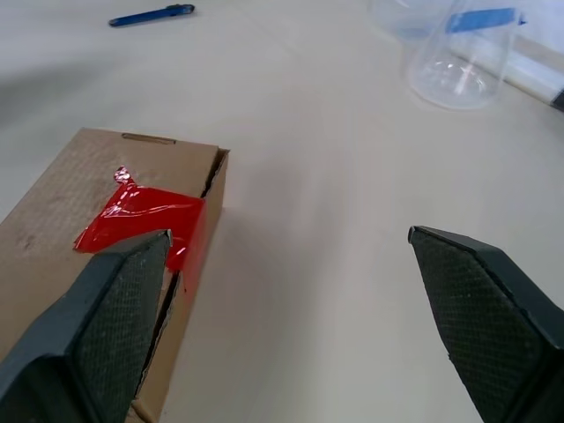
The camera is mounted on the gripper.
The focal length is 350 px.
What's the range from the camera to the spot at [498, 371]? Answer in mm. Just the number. 64
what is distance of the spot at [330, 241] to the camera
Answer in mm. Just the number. 243
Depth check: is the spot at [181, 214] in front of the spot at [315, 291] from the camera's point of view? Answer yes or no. Yes
